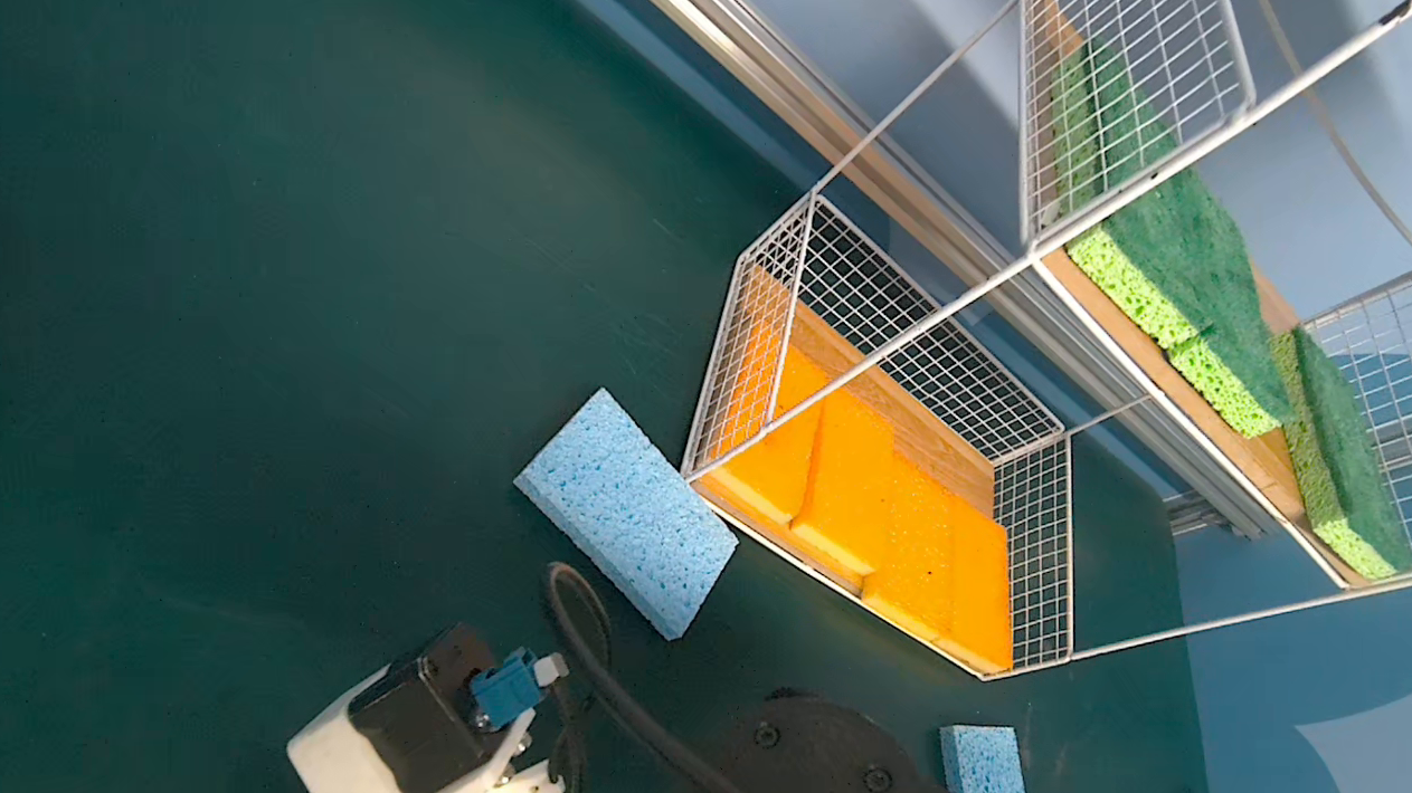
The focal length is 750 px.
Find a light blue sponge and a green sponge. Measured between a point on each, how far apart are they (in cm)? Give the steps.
Light blue sponge: at (600, 479), depth ≈ 39.4 cm
Green sponge: at (1353, 516), depth ≈ 35.4 cm
Gap across the image ≈ 36.2 cm
Depth gap = 39.4 - 35.4 = 4.0 cm
Straight-line distance = sqrt(gap across the image^2 + depth gap^2) = sqrt(36.2^2 + 4.0^2) = 36.4 cm
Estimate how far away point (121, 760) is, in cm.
26.0
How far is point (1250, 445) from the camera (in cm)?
34.6
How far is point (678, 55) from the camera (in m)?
0.53
